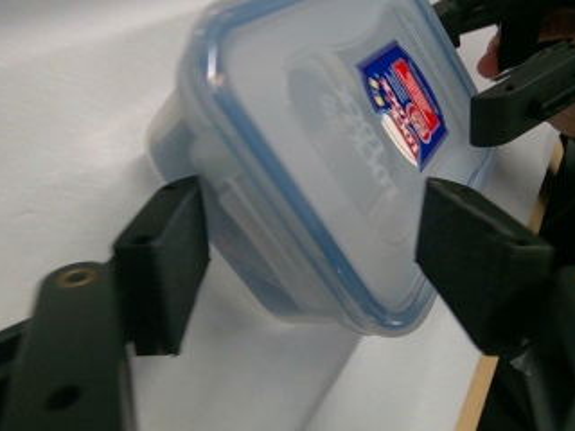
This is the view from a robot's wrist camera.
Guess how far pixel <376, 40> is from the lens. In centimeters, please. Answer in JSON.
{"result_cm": 13}

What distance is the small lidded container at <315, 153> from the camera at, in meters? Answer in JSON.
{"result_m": 0.09}

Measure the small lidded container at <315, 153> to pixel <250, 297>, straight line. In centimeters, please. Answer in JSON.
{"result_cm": 6}

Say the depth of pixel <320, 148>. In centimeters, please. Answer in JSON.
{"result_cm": 9}

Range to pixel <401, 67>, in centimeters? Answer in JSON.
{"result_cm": 14}

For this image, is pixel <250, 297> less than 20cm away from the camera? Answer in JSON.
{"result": true}

